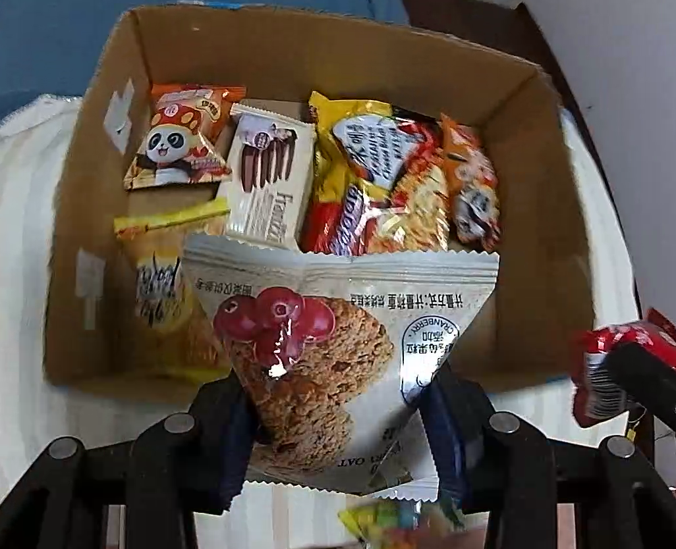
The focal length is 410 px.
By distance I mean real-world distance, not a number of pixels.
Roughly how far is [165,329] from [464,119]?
316 mm

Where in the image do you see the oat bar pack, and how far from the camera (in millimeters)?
(329, 353), 95 millimeters

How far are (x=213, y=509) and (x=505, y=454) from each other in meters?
0.057

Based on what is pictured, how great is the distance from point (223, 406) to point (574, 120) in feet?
6.705

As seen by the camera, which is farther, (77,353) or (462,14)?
(462,14)

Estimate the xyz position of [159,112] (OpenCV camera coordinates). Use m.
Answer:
(-0.134, -0.118, 0.263)

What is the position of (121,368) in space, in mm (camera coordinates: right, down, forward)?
(-156, 71, 259)

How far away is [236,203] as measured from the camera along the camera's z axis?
0.274m

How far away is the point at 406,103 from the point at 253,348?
0.301 meters

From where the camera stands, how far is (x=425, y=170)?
303 millimetres

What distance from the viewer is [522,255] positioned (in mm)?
314

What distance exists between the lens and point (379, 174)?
29.5 cm

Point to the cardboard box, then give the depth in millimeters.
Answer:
[553, 201], 279 millimeters

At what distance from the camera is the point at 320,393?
0.311 ft

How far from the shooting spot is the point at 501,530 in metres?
0.051

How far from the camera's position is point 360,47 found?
0.862 feet

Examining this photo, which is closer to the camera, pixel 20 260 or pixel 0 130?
pixel 20 260

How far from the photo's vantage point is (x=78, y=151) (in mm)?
193

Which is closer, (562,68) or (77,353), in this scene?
(77,353)
